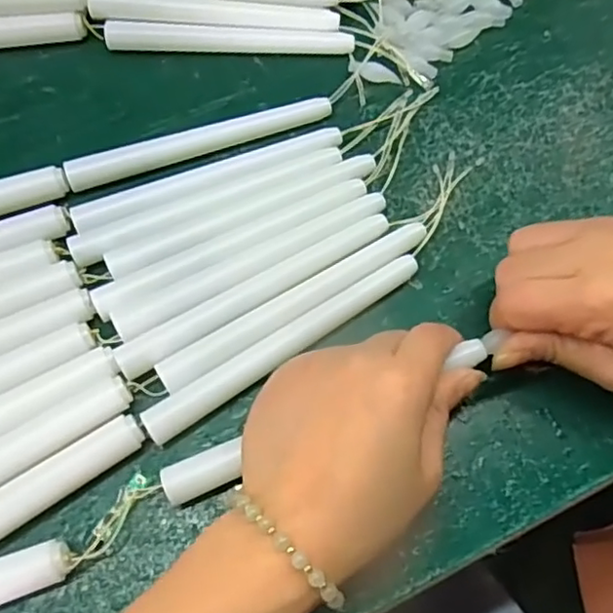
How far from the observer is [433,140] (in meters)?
0.35

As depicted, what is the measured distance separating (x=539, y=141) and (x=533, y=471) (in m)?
0.18

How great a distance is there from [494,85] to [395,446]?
0.24 meters

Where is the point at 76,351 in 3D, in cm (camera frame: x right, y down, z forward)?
(-10.9, 2.1, 29.7)

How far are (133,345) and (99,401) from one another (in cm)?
2.9

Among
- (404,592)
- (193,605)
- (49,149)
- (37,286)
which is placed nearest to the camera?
(193,605)

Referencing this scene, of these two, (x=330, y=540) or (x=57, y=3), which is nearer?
(x=330, y=540)

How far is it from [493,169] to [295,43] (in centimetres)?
14.2

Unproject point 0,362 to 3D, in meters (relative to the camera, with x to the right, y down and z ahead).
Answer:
(-0.143, 0.026, 0.294)

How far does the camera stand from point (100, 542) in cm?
27.1

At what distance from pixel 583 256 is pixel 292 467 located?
14.6 centimetres

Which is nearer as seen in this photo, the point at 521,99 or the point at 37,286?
the point at 37,286

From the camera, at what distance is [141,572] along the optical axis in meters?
0.27

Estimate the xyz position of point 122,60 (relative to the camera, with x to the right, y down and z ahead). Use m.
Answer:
(-0.112, -0.149, 0.380)

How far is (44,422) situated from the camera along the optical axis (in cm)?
28.3

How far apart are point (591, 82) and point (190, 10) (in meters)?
0.24

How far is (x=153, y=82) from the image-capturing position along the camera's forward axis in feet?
1.23

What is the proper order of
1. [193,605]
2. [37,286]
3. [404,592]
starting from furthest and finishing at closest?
[37,286] → [404,592] → [193,605]

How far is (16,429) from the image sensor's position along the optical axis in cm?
28.4

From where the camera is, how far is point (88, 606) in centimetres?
26.6

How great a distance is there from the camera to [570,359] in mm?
268

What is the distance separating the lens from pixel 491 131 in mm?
356

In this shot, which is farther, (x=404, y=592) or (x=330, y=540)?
(x=404, y=592)
